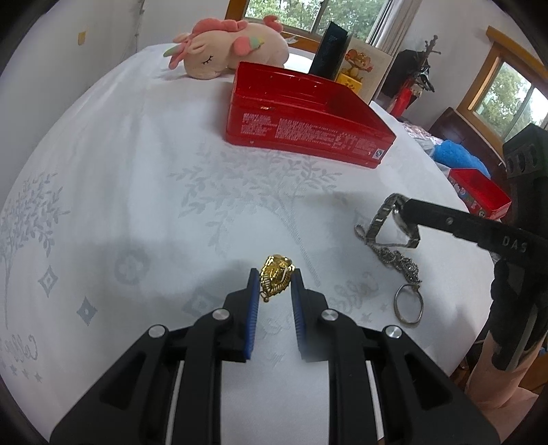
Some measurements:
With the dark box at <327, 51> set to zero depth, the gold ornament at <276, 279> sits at -24.7 cm.
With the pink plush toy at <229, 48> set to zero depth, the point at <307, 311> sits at -24.4 cm.
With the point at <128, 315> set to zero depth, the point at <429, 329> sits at 4.8 cm.
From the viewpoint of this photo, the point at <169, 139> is 23.3 cm away.
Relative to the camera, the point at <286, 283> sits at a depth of 12.1 cm.
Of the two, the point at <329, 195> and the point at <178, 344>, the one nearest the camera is the point at <178, 344>.
